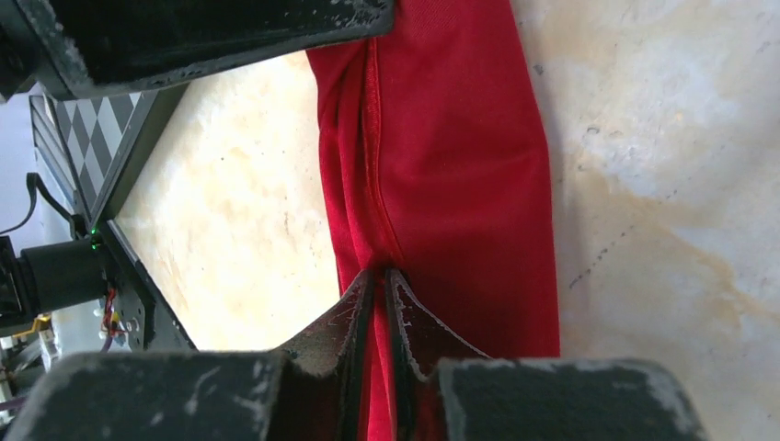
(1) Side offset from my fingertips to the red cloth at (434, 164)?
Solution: The side-to-side move that centers the gripper on the red cloth is 18 mm to the right.
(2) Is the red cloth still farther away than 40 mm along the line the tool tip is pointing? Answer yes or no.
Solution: No.
